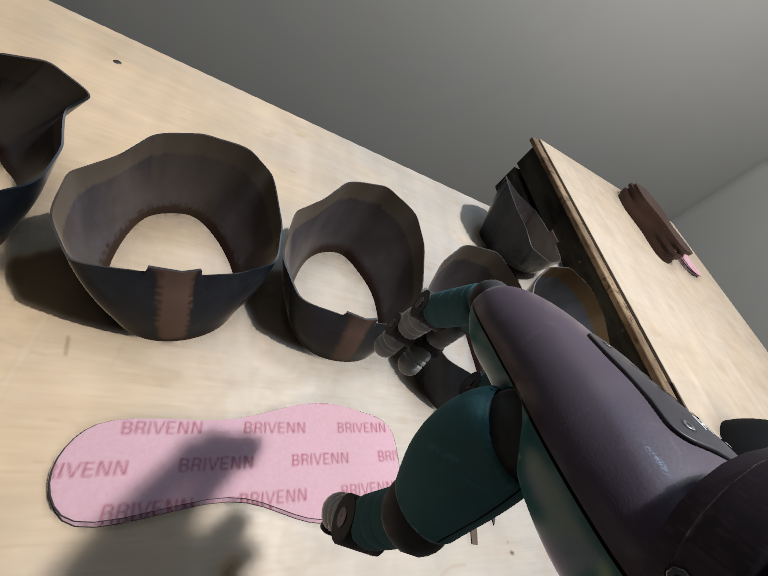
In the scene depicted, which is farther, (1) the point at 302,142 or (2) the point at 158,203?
(1) the point at 302,142

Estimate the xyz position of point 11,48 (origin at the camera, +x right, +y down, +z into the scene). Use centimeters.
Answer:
(-36.4, -23.4, 36.2)

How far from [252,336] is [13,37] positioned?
38.9 cm

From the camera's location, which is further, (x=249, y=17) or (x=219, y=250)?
(x=249, y=17)

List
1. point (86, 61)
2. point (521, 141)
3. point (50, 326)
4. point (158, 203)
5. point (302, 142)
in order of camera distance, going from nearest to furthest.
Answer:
1. point (50, 326)
2. point (158, 203)
3. point (86, 61)
4. point (302, 142)
5. point (521, 141)

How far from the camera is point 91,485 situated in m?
0.222

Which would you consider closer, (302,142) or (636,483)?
(636,483)

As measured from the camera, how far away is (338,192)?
37.5cm

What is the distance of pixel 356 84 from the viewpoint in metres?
1.165

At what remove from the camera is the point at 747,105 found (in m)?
1.328

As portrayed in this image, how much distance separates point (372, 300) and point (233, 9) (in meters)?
1.012

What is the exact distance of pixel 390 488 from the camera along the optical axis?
11.7cm

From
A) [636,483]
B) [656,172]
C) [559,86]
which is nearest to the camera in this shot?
[636,483]

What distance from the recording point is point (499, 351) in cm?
10.5

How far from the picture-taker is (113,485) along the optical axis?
227 mm

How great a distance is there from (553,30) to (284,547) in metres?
1.367

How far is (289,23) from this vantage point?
3.345 ft

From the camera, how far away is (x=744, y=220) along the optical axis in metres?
1.552

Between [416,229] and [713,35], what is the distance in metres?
1.393

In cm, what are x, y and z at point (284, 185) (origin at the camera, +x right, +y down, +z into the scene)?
(-12.3, -12.7, 45.8)

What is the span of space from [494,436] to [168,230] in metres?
0.351

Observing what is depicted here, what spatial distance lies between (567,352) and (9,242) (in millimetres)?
370

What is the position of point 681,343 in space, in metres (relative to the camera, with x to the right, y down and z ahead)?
(0.526, 0.098, 0.657)
